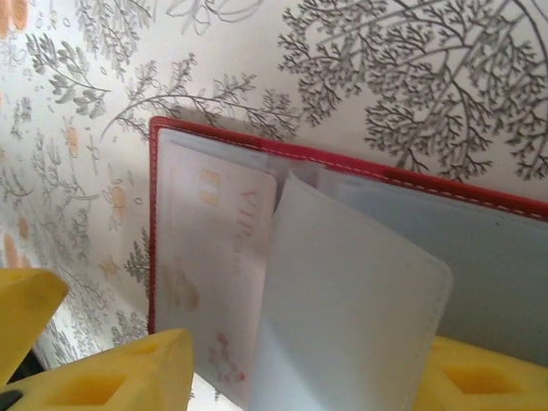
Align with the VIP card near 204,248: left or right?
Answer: Left.
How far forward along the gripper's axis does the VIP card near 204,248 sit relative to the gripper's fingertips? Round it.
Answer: About 5cm.
